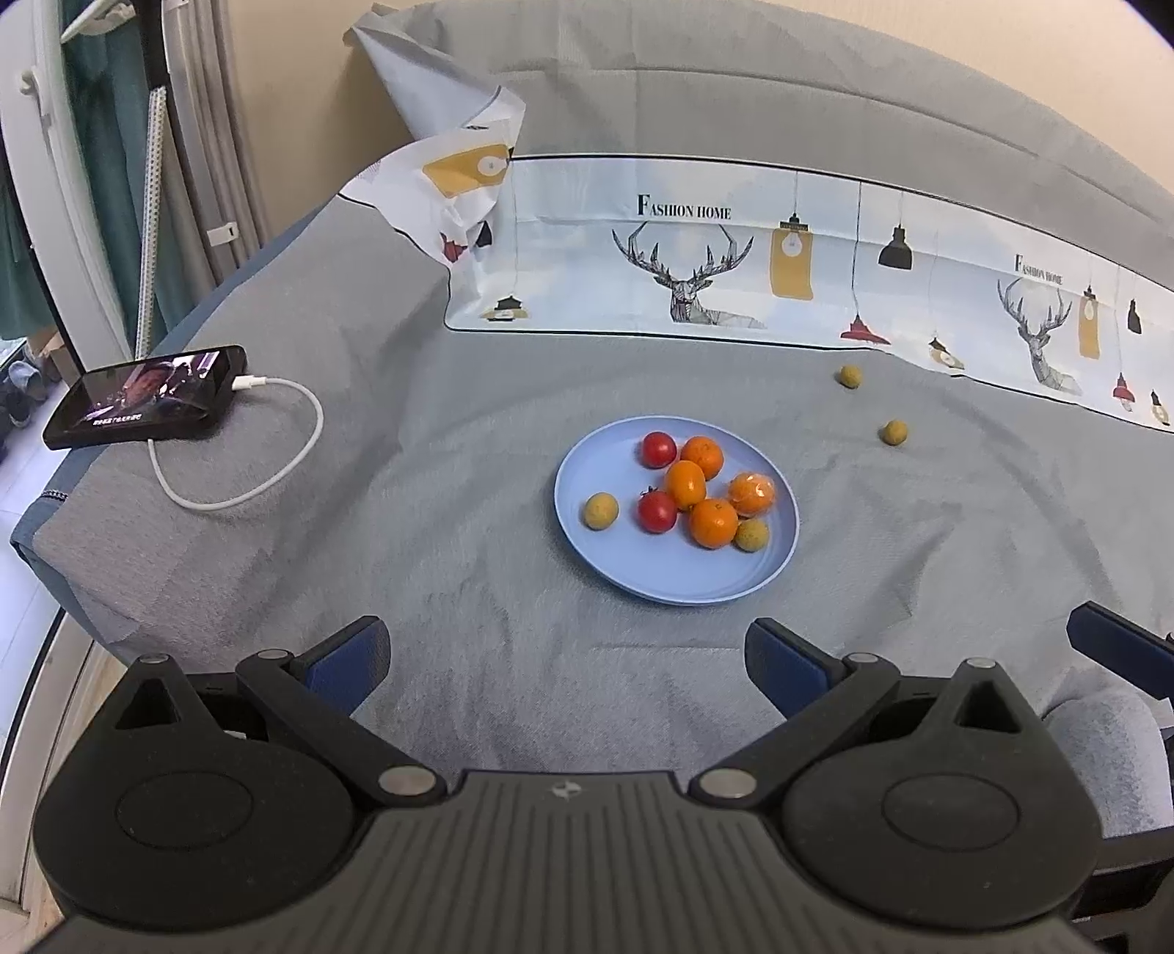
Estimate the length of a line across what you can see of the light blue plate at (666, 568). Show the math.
True span ≈ 19.4 cm
Edges: (554, 501), (797, 520)
Span in pixels = √((797 − 554)² + (520 − 501)²) = 244 px
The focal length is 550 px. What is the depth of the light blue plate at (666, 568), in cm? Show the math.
Distance from the camera = focal length × true span / span in pixels = 550 × 19.4 / 244 = 43.7 cm
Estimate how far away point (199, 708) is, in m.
0.066
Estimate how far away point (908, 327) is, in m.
0.653
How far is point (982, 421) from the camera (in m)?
0.524
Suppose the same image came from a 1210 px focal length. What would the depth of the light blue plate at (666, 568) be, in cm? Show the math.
Distance from the camera = focal length × true span / span in pixels = 1210 × 19.4 / 244 = 96.2 cm
